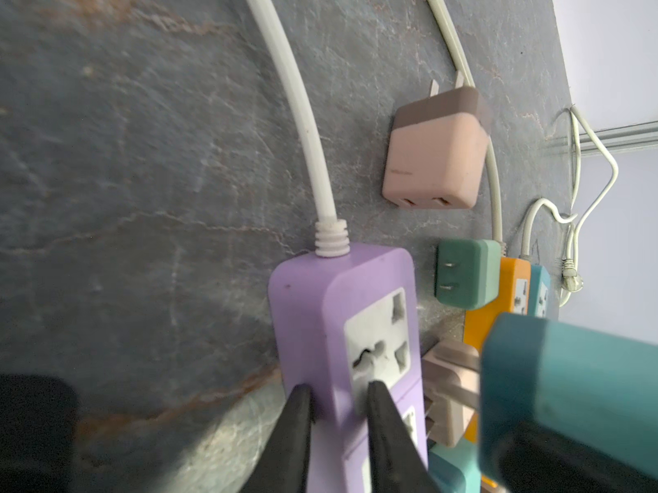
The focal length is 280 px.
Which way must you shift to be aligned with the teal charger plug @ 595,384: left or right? right
